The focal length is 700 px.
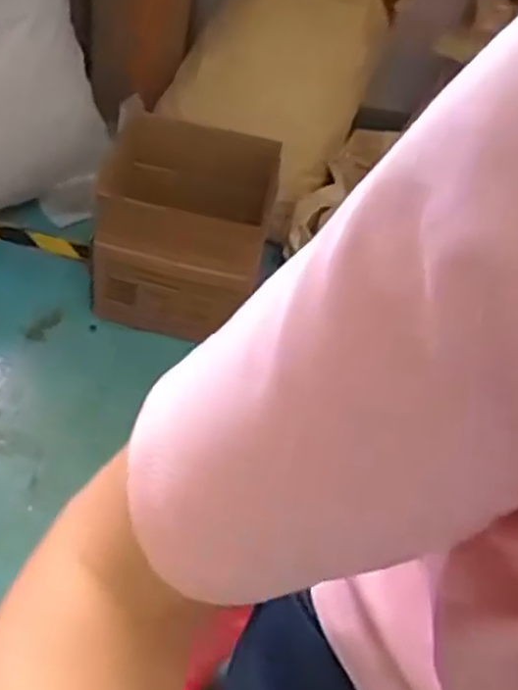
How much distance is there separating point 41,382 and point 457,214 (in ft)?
3.38

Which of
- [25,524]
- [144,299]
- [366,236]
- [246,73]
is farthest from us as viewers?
[246,73]

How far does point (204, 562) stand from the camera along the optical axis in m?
0.22

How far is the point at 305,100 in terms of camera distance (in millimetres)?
1353

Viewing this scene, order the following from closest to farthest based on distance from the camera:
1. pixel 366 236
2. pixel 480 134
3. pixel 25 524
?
pixel 480 134 < pixel 366 236 < pixel 25 524

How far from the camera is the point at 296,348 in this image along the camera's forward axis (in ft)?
0.62

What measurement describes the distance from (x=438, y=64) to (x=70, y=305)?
895mm

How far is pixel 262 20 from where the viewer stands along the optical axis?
1.22 meters

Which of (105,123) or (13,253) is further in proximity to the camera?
(105,123)

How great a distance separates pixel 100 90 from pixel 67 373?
0.60 m

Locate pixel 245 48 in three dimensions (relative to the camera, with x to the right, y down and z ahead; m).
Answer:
(-0.022, -0.566, 1.257)

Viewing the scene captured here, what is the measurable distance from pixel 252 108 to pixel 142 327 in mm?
501

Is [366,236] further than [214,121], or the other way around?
[214,121]

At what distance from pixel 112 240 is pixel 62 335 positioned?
22.0cm

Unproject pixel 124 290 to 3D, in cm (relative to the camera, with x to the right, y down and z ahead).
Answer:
(-22.6, -9.3, 114.7)

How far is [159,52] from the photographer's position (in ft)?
4.13

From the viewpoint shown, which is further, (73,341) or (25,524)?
(73,341)

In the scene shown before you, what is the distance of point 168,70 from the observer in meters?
1.29

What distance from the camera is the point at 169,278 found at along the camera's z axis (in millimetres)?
1108

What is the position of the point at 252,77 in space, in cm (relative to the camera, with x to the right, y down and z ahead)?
(-1.0, -52.5, 130.5)

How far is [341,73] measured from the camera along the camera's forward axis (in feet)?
4.34

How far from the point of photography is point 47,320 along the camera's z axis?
1201 millimetres

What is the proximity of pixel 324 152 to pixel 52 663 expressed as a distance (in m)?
1.33
